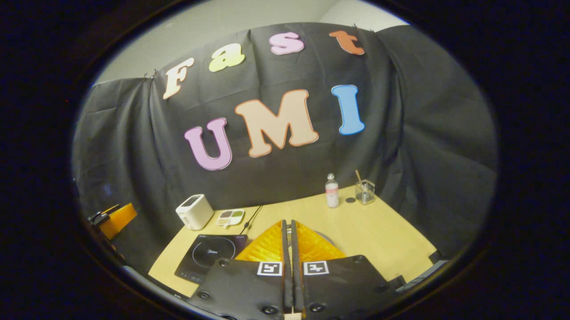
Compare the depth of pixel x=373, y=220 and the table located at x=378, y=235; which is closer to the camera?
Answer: table located at x=378, y=235
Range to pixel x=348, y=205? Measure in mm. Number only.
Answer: 625
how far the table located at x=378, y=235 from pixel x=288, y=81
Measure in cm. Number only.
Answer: 86.8
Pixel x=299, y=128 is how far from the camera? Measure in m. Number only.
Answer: 0.691
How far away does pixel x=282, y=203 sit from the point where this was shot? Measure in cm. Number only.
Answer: 79.8
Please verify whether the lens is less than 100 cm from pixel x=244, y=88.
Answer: yes
